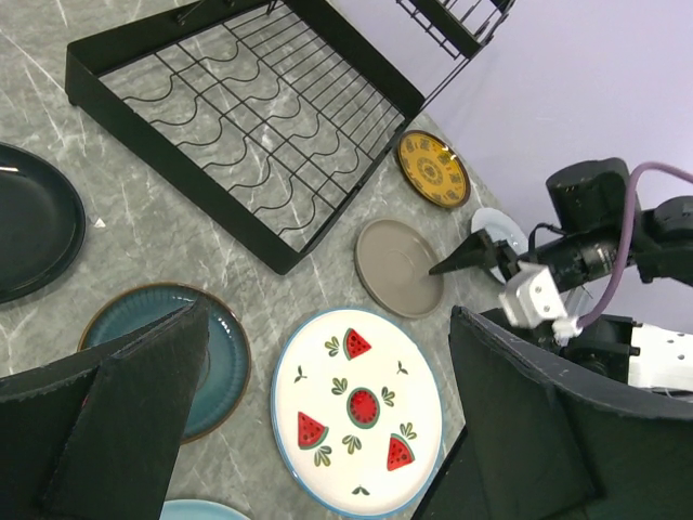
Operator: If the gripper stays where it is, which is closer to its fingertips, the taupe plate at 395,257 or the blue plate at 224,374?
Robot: blue plate
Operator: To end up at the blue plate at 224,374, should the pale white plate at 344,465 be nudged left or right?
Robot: left
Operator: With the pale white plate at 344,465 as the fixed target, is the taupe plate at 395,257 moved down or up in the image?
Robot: down
